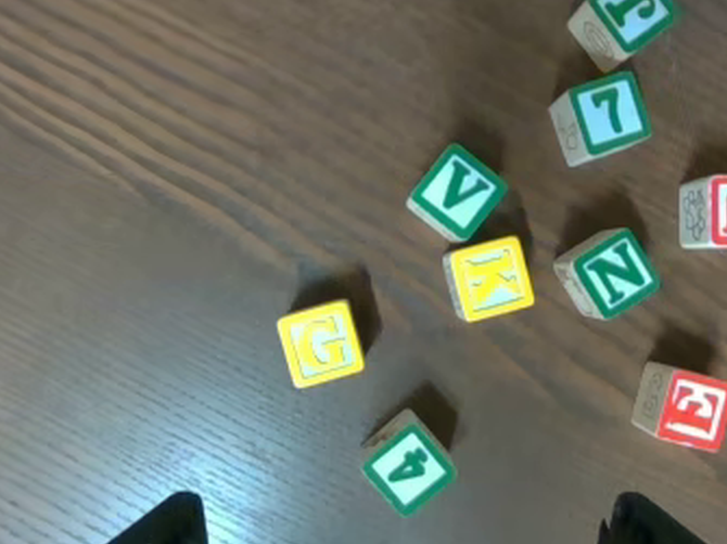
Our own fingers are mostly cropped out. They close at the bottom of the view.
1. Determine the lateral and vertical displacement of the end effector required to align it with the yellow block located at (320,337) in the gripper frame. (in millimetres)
Move the gripper 32 mm to the left and 75 mm down.
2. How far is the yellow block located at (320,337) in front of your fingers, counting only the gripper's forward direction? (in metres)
Close to 0.180 m.
